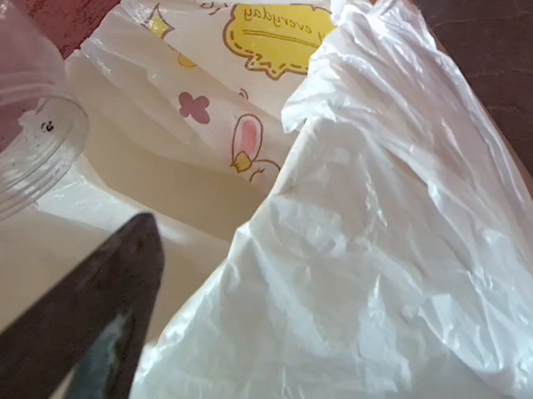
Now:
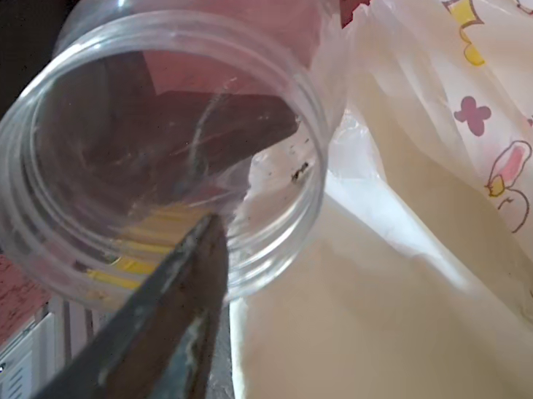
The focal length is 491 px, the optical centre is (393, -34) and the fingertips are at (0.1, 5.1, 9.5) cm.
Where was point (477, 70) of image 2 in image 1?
[192, 71]
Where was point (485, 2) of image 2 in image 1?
[170, 11]
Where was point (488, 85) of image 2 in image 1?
[203, 79]
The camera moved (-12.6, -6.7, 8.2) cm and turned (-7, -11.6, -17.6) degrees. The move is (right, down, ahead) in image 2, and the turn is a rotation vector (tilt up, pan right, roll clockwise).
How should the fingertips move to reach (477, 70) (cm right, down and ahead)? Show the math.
Match in image 1: (192, 71)
Lens distortion: small
Without the rotation = (192, 71) rotated by (7, 11.6, 17.6) degrees = (289, -40)
Parallax in x = 289 - 477 = -188 px
Pixels from centre = 289 - 393 = -104 px
Depth = (focal length * move right - pixels from centre * move ahead) / parallax = (491 * (-12.6) - (-104) * 8.2) / (-188) = (-6186.6 - (-852.8)) / (-188) = -5333.8 / (-188) = 28.4 cm
Right of the camera ≈ 4.8 cm
Down from the camera ≈ 5.7 cm
Offset = (right, down, depth) - fingertips = (4.8, 5.7, 28.4) - (0.1, 5.1, 9.5) = (4.7, 0.6, 18.9) cm
Between the fingers? no
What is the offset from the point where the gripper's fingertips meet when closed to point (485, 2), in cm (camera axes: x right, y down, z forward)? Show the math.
Match in image 1: (170, 11)
Lens distortion: small
Without the rotation = (170, 11) rotated by (7, 11.6, 17.6) degrees = (285, -100)
Parallax in x = 285 - 485 = -200 px
Pixels from centre = 285 - 393 = -108 px
Depth = (focal length * move right - pixels from centre * move ahead) / parallax = (491 * (-12.6) - (-108) * 8.2) / (-200) = (-6186.6 - (-885.6)) / (-200) = -5301 / (-200) = 26.5 cm
Right of the camera = (x - centre x) * depth / focal length = (485 - 393) * 26.5 / 491 = 5.0 cm
Down from the camera = (y - centre y) * depth / focal length = (2 - (-34)) * 26.5 / 491 = 1.9 cm
Offset = (right, down, depth) - fingertips = (5.0, 1.9, 26.5) - (0.1, 5.1, 9.5) = (4.9, -3.2, 17.0) cm
Between the fingers? no
